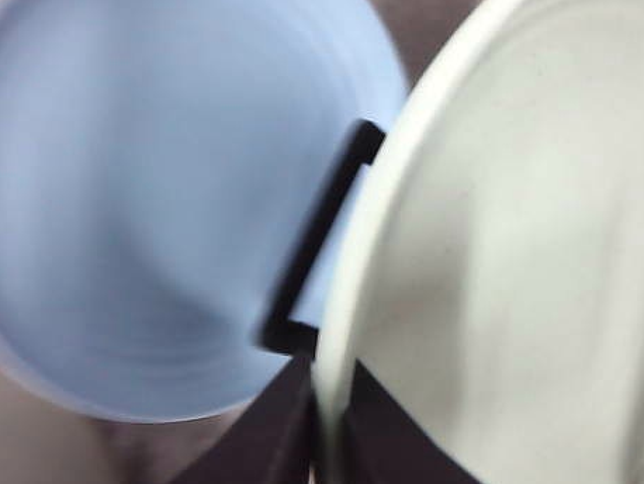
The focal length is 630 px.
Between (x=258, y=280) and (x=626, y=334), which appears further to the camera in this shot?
(x=258, y=280)

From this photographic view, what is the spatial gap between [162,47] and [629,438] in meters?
0.21

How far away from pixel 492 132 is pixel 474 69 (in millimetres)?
17

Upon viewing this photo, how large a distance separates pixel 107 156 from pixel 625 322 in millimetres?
190

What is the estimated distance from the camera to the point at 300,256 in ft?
0.87

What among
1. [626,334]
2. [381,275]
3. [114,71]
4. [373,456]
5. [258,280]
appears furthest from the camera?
[258,280]

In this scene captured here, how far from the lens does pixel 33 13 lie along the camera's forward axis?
0.681ft

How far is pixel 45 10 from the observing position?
21.1cm

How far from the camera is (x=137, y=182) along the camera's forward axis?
257 mm

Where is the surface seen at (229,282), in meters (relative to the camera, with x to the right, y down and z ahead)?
(-0.042, 0.018, 0.292)

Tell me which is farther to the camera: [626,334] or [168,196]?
[168,196]

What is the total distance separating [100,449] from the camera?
0.36 meters

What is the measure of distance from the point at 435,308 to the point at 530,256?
0.03 meters

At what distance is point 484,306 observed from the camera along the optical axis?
5.92 inches

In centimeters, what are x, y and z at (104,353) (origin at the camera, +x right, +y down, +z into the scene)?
(-8.7, 4.5, 25.8)

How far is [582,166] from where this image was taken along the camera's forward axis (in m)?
0.16

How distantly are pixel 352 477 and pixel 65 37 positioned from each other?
0.619 feet

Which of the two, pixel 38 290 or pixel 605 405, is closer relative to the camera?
pixel 605 405

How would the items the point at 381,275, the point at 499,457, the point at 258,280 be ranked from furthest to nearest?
the point at 258,280
the point at 499,457
the point at 381,275

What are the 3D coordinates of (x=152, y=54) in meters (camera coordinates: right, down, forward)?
(-0.065, -0.072, 0.243)

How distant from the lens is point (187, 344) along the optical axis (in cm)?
28.3

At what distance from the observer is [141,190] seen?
10.21 inches

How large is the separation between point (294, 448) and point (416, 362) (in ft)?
0.18
